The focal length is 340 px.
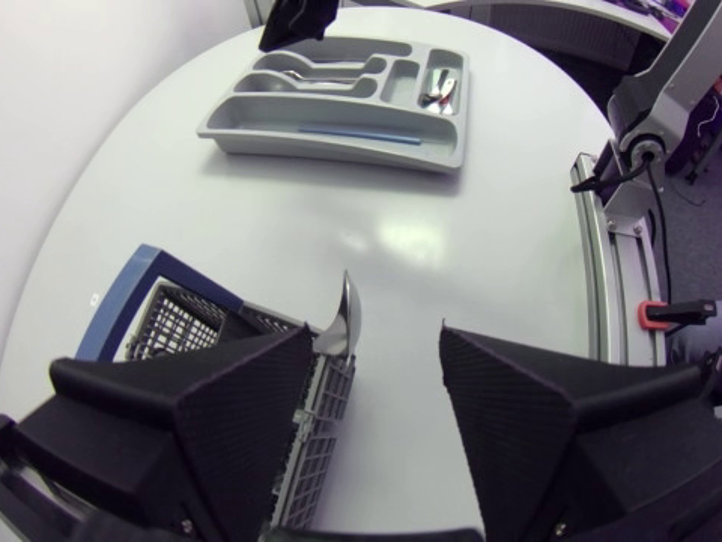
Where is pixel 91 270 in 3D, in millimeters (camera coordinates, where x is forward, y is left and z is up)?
(401, 412, -8)

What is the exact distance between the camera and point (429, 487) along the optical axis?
0.832ft

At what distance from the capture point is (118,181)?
0.480 m

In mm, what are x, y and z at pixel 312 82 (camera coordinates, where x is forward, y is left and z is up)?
(501, 84, 312)

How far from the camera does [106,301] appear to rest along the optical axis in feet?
0.396

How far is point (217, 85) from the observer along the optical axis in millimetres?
567

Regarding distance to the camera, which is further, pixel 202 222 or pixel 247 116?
pixel 247 116

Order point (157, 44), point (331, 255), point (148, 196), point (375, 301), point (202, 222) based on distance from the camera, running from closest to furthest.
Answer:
1. point (375, 301)
2. point (331, 255)
3. point (202, 222)
4. point (148, 196)
5. point (157, 44)

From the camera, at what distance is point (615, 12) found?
0.673 meters

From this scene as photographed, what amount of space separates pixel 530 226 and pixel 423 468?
279 millimetres

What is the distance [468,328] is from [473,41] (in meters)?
0.580

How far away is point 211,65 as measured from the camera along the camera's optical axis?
2.025ft

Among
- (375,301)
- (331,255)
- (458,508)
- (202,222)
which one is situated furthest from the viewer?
(202,222)

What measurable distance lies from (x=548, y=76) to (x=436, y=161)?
36.5 centimetres

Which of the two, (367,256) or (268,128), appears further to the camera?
(268,128)

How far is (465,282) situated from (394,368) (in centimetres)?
11.2

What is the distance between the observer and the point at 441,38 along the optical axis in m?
0.559

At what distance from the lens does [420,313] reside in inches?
12.83

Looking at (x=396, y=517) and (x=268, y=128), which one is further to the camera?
(x=268, y=128)

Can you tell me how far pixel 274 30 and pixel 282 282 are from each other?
251 mm

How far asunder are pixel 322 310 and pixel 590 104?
0.550 meters

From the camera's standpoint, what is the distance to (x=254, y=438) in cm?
6.7

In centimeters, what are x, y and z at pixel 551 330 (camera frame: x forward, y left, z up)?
(29.9, -18.8, -6.2)
